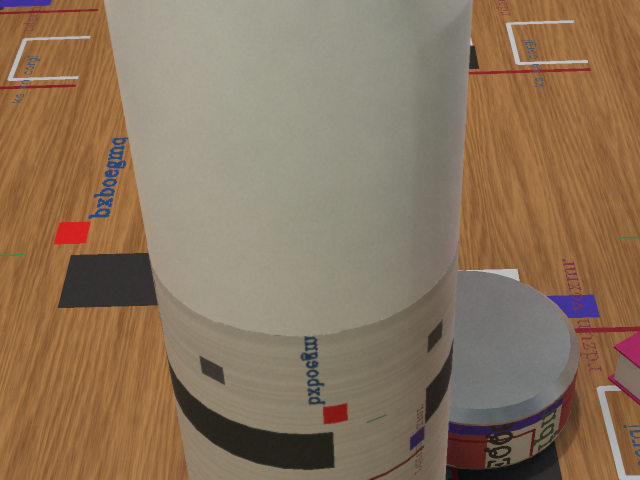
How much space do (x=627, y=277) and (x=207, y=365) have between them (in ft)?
0.916

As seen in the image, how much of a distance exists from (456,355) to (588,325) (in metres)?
0.088

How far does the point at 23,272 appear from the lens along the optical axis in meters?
0.543

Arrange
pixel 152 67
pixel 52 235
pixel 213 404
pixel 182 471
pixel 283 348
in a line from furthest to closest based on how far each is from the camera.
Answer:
pixel 52 235, pixel 182 471, pixel 213 404, pixel 283 348, pixel 152 67

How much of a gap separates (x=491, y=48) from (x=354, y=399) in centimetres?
41.9

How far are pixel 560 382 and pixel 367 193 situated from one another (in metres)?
0.201

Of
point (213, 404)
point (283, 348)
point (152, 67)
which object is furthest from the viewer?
point (213, 404)

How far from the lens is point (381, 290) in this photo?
0.284m

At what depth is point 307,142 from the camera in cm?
24.8

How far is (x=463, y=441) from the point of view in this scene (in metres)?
0.430

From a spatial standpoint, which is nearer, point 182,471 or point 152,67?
point 152,67

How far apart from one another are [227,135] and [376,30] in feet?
0.131

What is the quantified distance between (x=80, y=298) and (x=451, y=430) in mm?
195

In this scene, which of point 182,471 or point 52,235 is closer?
point 182,471

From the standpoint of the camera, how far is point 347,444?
1.041ft

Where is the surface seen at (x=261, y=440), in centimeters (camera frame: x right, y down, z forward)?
(-1.6, 5.6, 31.7)

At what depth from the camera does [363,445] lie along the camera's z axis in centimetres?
32.0

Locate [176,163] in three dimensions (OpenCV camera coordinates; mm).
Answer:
(-33, -18, 263)

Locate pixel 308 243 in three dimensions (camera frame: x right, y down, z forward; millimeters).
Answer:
(-3, 1, 267)

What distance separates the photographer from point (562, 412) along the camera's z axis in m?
0.442

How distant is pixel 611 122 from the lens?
0.620 m

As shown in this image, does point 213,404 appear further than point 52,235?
No

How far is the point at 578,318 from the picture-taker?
1.661 ft
